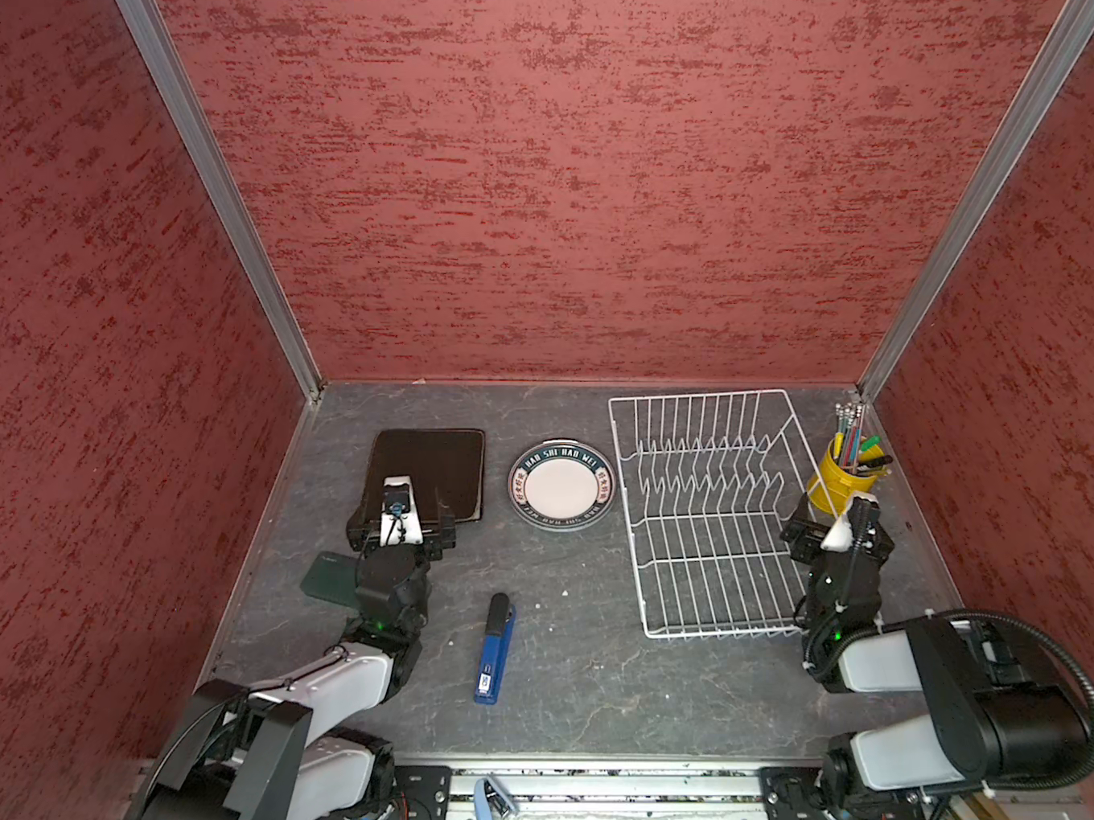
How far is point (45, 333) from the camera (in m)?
0.627
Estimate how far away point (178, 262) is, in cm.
85.4
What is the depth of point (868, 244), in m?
1.034
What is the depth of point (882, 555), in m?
0.811
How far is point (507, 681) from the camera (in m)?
0.853
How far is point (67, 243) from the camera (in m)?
0.661
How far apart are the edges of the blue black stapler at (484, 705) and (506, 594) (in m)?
0.154
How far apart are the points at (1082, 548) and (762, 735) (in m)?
0.487
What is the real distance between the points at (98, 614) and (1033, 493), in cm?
126.1
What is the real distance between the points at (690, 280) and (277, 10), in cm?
73.5
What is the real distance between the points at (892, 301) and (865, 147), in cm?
34.8
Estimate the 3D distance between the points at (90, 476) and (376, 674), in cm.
42.2
